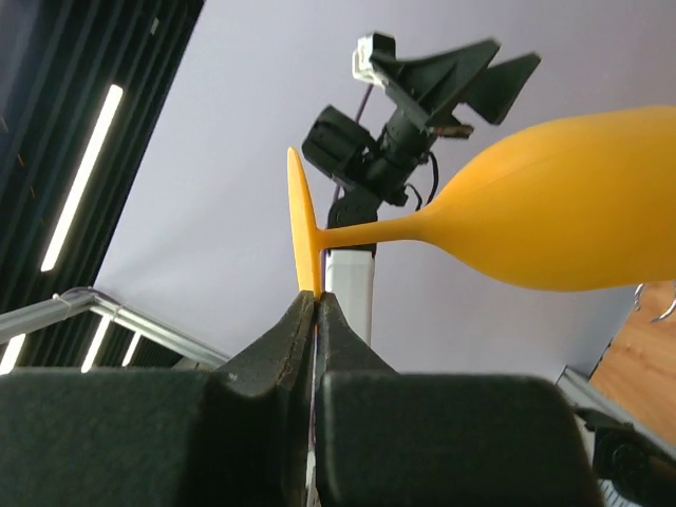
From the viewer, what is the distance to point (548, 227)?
0.120 metres

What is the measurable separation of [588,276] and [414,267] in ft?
2.224

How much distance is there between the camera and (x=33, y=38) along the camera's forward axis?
1744 millimetres

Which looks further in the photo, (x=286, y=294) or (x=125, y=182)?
(x=125, y=182)

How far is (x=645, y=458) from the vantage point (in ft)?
1.499

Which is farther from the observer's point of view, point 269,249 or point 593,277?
point 269,249

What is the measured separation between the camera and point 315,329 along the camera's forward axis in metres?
0.118

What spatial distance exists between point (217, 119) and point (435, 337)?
0.592 meters

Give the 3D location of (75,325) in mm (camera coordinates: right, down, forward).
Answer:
(-1738, 504, 2728)

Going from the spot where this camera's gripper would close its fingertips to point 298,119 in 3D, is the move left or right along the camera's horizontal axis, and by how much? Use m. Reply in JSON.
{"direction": "left", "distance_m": 0.061}

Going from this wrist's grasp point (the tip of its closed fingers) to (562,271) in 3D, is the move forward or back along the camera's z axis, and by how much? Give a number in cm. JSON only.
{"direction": "back", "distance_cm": 2.4}

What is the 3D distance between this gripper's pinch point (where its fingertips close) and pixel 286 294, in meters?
0.665

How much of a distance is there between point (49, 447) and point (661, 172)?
142 mm

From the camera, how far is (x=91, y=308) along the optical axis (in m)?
0.780

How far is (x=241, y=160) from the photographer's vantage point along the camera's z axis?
769 mm

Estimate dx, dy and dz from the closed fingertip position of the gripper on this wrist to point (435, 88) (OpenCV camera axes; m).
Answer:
(0.097, -0.166, 0.220)

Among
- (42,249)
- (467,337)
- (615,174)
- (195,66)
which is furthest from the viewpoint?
(42,249)

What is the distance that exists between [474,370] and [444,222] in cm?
76.6

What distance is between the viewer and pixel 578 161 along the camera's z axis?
11.8 centimetres

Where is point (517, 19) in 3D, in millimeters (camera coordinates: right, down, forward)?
(326, -414, 729)

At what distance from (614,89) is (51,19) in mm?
2174

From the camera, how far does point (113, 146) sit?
2.475 metres

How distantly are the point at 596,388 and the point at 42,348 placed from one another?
289.8cm

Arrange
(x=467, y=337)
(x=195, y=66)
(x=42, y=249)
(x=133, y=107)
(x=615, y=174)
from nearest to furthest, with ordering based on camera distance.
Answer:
(x=615, y=174) < (x=195, y=66) < (x=467, y=337) < (x=42, y=249) < (x=133, y=107)

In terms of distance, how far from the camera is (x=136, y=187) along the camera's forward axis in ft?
2.577

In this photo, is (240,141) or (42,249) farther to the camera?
(42,249)

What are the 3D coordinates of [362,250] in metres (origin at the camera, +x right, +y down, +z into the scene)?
(0.031, 0.000, 0.459)
